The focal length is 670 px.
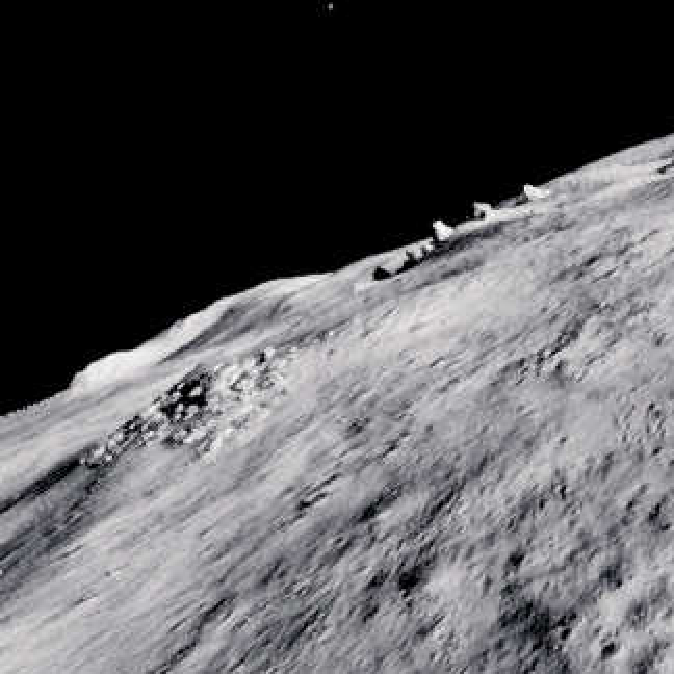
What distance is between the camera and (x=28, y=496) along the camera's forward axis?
43.1 metres

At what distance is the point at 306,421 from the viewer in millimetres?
29864

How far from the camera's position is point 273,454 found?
27846 millimetres

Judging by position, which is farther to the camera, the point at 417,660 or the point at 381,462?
the point at 381,462

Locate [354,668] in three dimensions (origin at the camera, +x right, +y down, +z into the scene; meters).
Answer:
(0.21, 6.56, 14.26)

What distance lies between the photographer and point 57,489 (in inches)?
1547

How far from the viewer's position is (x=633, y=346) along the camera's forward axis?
23.9 meters

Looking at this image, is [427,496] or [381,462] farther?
[381,462]

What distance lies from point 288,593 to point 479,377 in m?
12.2

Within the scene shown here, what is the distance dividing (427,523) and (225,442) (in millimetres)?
15259

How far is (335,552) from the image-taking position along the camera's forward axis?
18.9 metres

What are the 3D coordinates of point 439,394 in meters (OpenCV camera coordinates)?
(3.73, 2.09, 26.70)

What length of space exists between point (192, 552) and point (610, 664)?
13983 millimetres

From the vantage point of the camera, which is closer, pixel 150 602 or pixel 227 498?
pixel 150 602

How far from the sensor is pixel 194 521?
24.9 m

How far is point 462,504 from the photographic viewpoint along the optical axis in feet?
61.4

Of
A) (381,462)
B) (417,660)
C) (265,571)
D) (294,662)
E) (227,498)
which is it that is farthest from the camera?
(227,498)

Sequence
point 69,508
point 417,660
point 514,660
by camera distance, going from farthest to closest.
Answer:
point 69,508 → point 417,660 → point 514,660

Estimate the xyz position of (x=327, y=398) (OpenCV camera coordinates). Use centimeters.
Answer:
(-65, 273, 3127)

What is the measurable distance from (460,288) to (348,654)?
88.2ft

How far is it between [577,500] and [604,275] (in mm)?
18486

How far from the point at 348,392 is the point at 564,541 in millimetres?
15996

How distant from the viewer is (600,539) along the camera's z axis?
15.3 m
